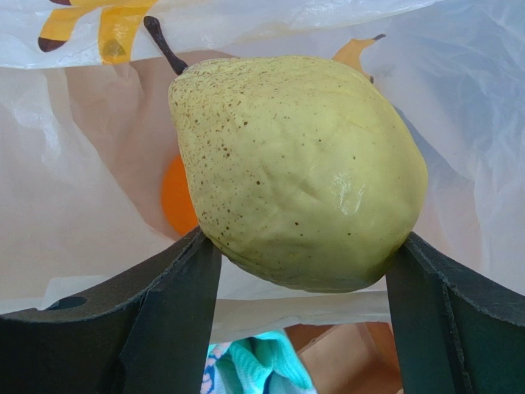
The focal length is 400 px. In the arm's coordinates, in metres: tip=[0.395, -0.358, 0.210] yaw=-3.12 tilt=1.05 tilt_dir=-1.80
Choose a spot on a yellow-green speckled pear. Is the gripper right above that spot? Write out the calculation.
Yellow-green speckled pear: at (304, 168)
Going straight down, the gripper lands at: (304, 231)
Offset right in the image ~ -0.023 m
Offset up in the image ~ 0.015 m
Image right, in the arm's axes = (cos(yaw), sin(yaw)) = (cos(-3.12), sin(-3.12)) = (-1.000, -0.022)
Image up, in the arm's axes = (-sin(yaw), cos(yaw)) = (0.022, -1.000)
Move = offset right * image right + offset up * image up = -0.023 * (-1.000, -0.022) + 0.015 * (0.022, -1.000) = (0.023, -0.014) m
Goal = tip + move = (0.395, -0.358) + (0.023, -0.014) = (0.418, -0.372) m
Length of the move = sqrt(0.023**2 + (-0.014)**2) = 0.027 m
Lined up (within 0.02 m)? 0.027 >= 0.02, so no
